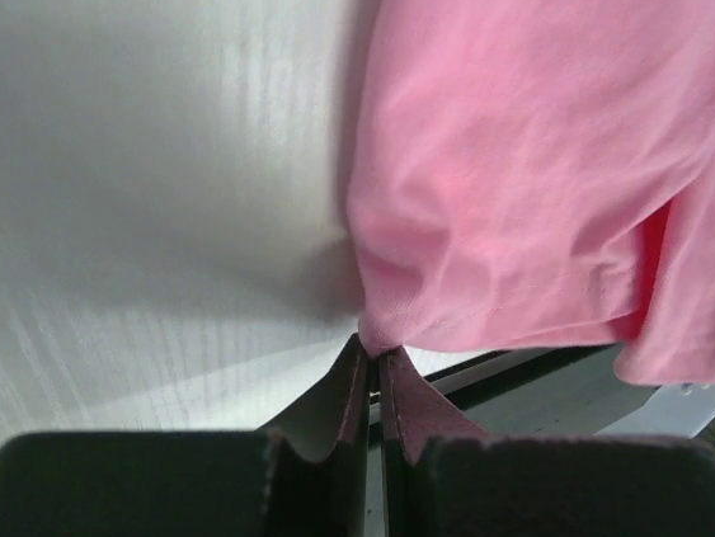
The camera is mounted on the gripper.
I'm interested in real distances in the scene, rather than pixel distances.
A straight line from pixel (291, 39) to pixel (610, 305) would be 0.154 metres long.
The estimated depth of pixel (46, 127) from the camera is 0.080 metres.
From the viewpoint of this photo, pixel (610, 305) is 0.186 metres away.
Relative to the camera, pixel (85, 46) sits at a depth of 0.075 metres.
